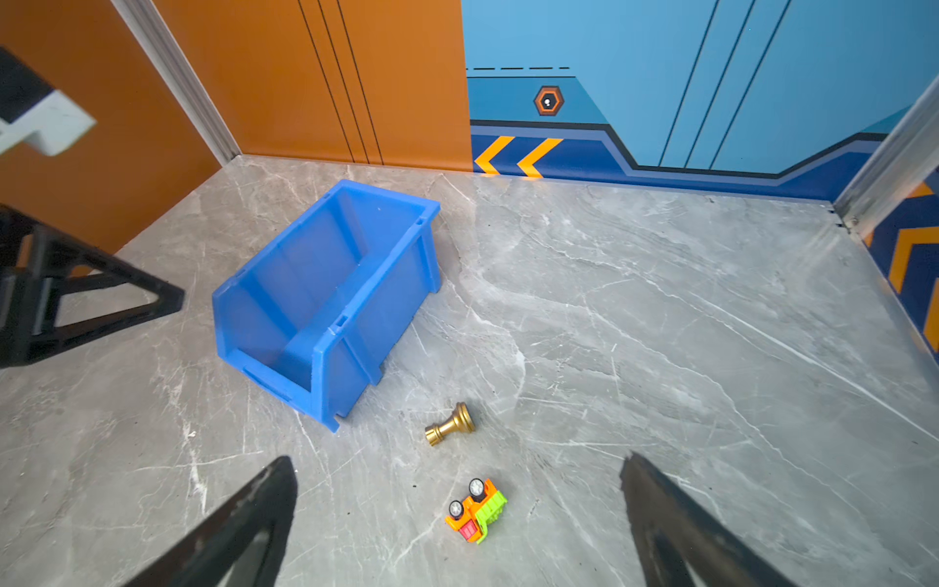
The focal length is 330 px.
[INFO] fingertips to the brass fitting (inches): 9.0
